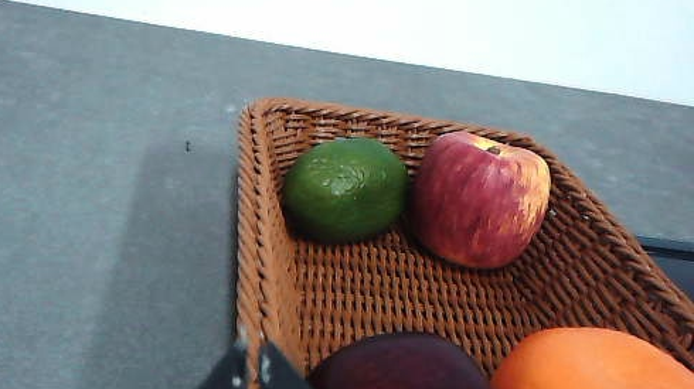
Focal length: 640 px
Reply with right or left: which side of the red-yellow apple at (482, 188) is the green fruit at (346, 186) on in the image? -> left
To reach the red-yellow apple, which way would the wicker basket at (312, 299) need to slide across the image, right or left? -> right
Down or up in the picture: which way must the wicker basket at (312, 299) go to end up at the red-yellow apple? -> up
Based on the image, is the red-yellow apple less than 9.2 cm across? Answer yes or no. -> Yes.
